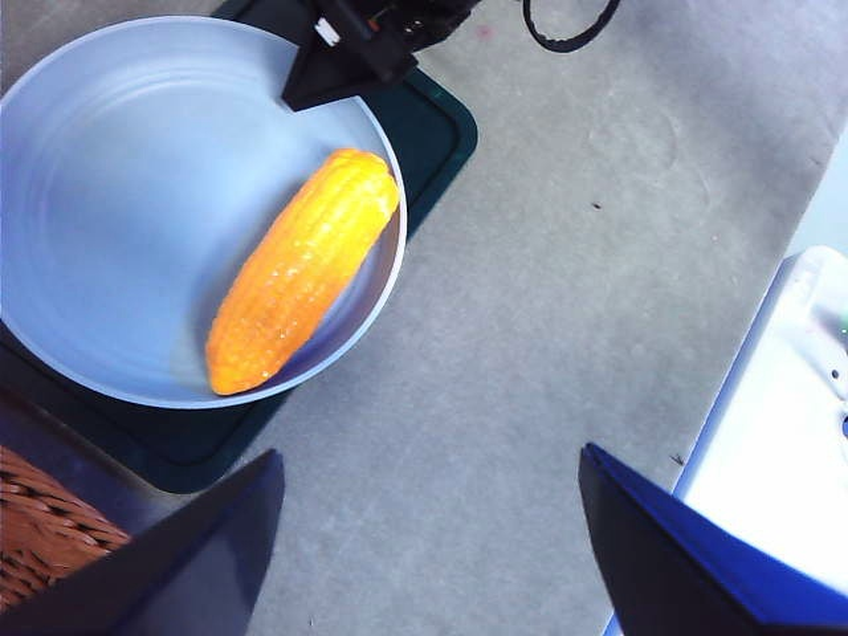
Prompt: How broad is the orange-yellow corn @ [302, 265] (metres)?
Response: 0.045 metres

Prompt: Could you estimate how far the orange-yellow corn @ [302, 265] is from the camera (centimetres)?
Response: 28.3 centimetres

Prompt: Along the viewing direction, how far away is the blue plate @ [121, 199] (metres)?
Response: 0.316 metres

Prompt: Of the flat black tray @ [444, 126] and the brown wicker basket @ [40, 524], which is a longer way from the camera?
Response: the flat black tray

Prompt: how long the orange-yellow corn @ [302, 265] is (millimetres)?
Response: 142 millimetres

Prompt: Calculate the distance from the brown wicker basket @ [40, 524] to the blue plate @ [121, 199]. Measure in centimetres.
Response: 16.3 centimetres

